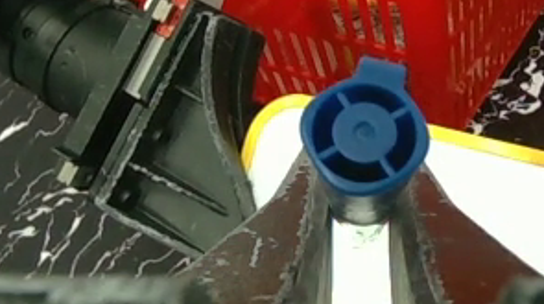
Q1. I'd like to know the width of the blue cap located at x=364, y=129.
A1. 0.6 inches

